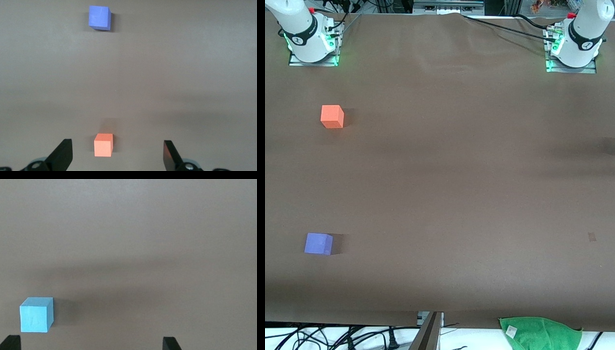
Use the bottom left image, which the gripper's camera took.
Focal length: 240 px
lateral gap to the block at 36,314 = 14.5 cm to the left
